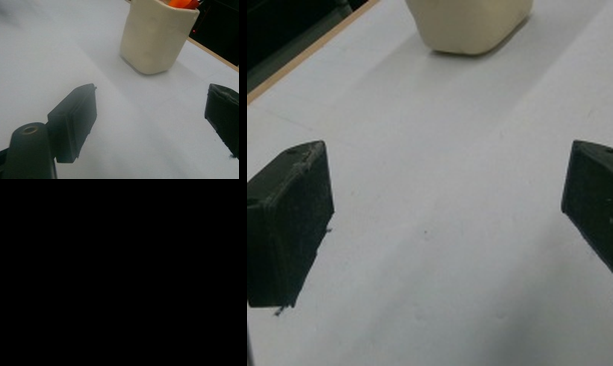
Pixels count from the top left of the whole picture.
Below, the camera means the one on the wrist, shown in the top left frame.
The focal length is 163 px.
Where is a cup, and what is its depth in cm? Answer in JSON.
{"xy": [155, 35], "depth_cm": 21.5}
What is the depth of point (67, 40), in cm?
27.6
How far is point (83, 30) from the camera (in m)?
0.32
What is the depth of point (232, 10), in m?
0.96
